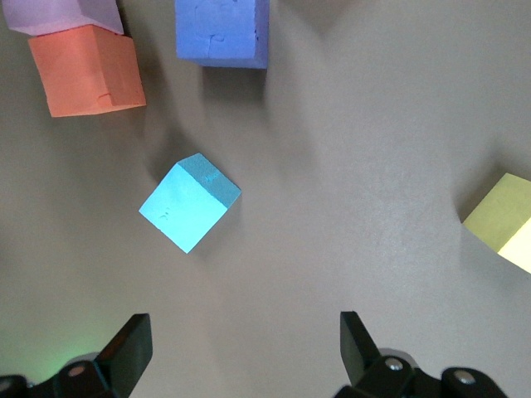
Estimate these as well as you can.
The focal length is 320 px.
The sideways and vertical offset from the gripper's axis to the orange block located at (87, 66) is 13.3 centimeters to the left and 15.6 centimeters up.
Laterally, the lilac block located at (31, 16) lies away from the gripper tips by 16.5 centimeters to the left.
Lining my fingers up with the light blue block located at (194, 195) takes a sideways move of 4.9 centimeters to the left.
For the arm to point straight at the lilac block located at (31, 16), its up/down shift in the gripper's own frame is 18.7 centimeters up.
